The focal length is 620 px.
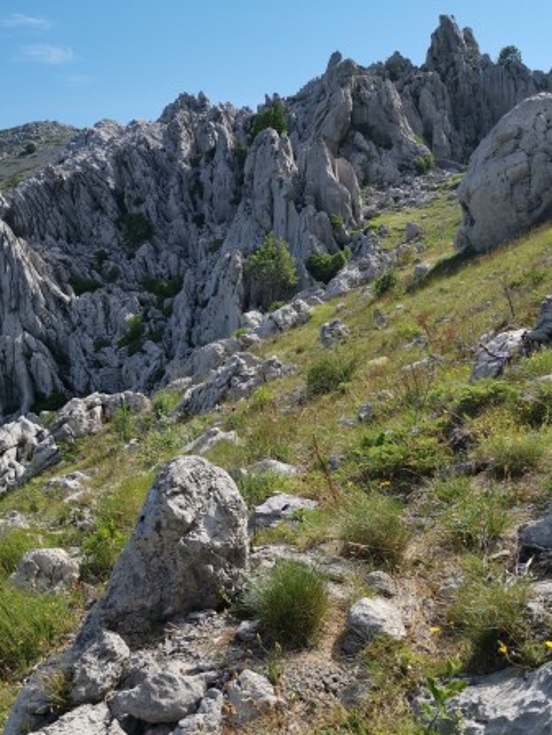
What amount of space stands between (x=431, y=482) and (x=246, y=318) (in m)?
43.1

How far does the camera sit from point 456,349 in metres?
12.9

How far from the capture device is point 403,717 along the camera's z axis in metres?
3.57

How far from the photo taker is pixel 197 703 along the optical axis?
399 centimetres

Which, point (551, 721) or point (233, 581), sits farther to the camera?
point (233, 581)

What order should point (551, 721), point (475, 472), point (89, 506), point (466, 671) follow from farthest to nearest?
point (89, 506), point (475, 472), point (466, 671), point (551, 721)

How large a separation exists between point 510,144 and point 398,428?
88.9 feet

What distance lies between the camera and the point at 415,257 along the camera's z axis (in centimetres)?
3839

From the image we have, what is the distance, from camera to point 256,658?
4366mm

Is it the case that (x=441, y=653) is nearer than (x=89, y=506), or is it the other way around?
(x=441, y=653)

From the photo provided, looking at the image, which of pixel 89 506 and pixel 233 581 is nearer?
pixel 233 581

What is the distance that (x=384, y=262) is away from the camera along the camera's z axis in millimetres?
44675

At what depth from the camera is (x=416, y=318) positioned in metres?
19.1

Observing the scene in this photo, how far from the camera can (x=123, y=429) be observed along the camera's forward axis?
76.7 ft

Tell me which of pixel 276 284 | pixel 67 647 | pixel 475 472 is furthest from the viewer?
pixel 276 284

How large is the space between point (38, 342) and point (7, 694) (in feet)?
226

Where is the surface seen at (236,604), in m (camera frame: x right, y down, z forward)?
(-0.32, 1.96, 4.92)

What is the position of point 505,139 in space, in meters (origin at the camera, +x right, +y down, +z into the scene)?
(10.96, -10.83, 31.30)

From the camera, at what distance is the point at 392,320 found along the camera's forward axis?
21947mm

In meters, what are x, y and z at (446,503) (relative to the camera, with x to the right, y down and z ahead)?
(1.69, 1.36, 6.13)

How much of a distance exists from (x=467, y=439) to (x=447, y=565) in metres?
2.37

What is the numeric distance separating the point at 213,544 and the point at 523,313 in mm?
10200

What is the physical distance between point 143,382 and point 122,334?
42.6ft
